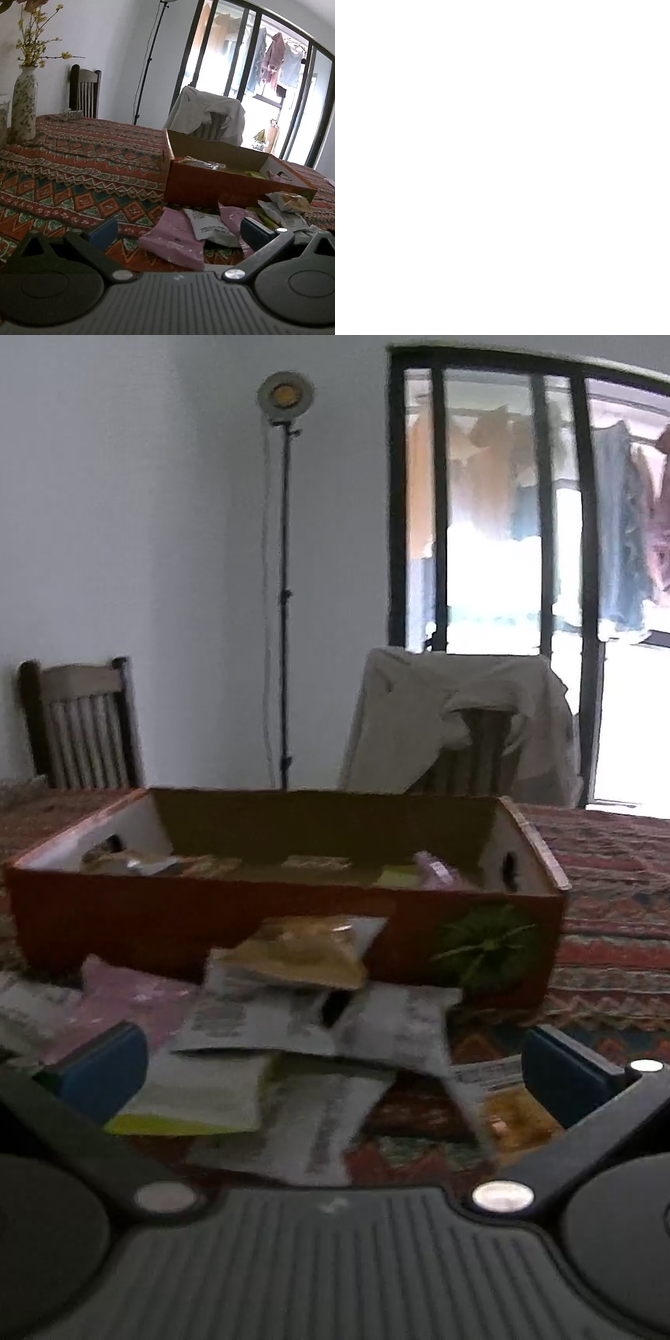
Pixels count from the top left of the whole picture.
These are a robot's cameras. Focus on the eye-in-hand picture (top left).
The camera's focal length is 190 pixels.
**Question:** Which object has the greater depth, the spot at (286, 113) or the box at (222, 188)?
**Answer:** spot at (286, 113)

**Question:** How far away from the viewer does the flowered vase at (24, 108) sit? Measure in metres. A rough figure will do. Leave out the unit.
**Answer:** 0.36

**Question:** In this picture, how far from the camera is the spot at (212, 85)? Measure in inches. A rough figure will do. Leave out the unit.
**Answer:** 82

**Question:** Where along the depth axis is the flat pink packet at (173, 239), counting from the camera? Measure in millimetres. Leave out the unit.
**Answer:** 199

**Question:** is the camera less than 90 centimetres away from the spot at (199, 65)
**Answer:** No.

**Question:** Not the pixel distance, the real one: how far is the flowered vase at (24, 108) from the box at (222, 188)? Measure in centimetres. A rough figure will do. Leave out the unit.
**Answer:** 48

